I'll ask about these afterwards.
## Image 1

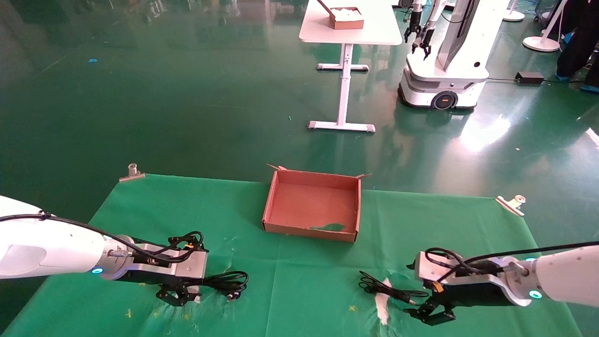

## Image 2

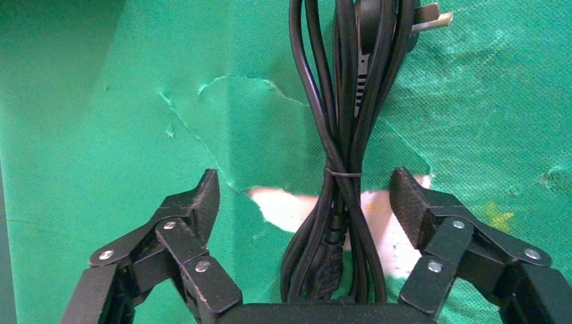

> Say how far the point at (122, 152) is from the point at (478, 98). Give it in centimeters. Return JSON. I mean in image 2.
{"estimate_cm": 26.1}
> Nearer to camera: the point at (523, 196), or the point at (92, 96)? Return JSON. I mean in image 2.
{"estimate": "point at (523, 196)"}
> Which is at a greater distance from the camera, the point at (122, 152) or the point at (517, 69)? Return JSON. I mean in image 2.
{"estimate": "point at (122, 152)"}
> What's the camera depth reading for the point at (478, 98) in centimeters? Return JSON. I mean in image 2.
{"estimate_cm": 15.8}
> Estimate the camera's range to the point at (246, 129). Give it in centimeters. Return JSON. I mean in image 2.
{"estimate_cm": 20.7}
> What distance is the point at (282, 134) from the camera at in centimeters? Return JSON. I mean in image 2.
{"estimate_cm": 19.9}
